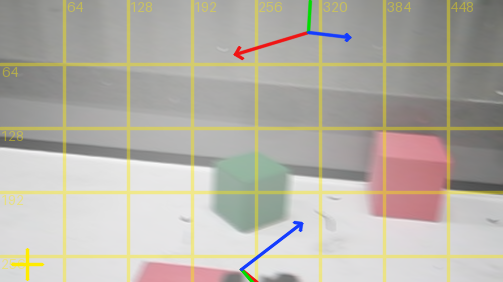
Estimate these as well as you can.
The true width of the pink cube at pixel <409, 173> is seventy millimetres.
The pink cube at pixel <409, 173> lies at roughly four hundred ninety-eight millimetres from the camera.
